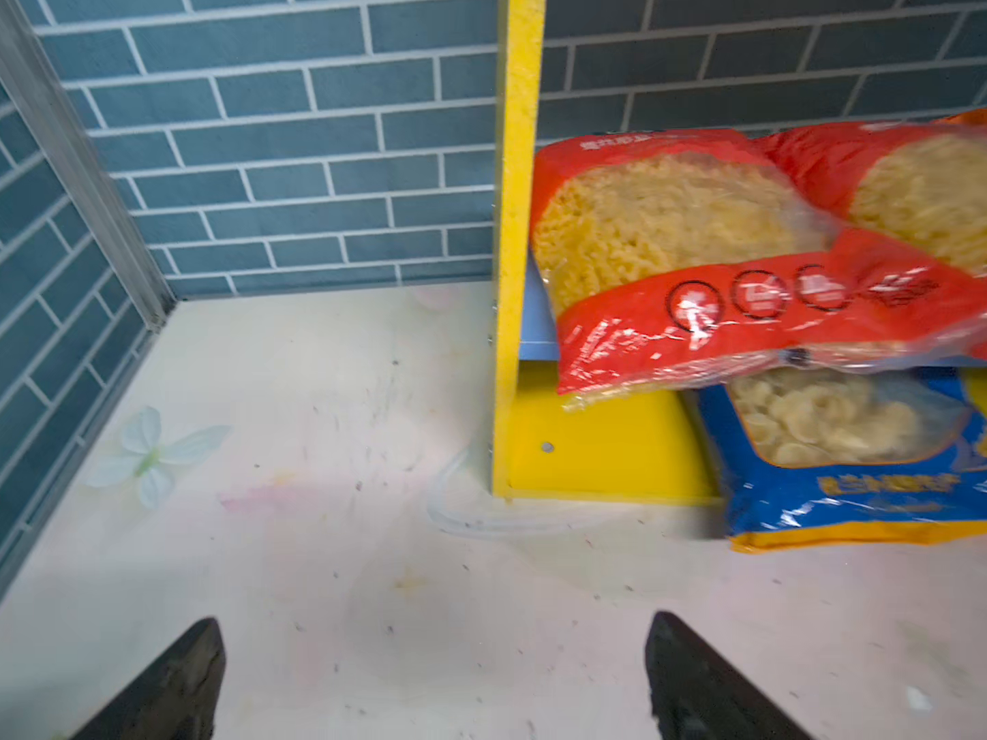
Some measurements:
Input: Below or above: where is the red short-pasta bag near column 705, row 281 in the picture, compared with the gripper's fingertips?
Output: above
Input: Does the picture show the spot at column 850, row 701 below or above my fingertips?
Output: below
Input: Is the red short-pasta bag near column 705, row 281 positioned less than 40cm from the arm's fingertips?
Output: yes
